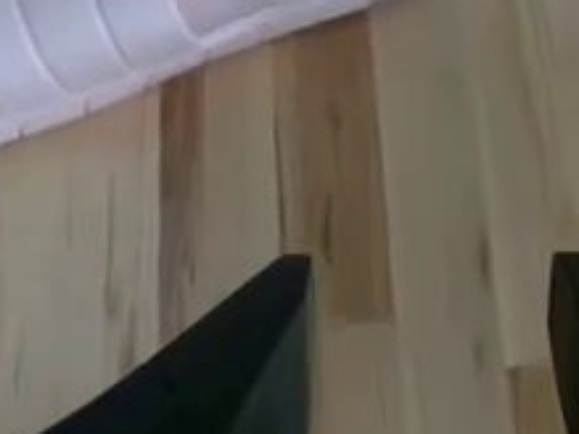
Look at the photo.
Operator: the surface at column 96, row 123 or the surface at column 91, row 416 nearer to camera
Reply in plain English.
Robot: The surface at column 91, row 416, by the look of it.
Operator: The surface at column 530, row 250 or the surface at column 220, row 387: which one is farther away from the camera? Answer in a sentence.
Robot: The surface at column 530, row 250 sits farther back.
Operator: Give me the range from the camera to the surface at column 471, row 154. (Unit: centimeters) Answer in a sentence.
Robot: It's about 35.3 cm away.
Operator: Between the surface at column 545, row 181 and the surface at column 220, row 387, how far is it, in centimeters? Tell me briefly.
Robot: Just about 30.9 cm.
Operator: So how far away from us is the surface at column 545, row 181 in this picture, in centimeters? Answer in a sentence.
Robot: It's roughly 35.7 cm from the lens.
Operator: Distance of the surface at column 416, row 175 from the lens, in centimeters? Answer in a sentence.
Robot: The camera is 34.5 cm from the surface at column 416, row 175.
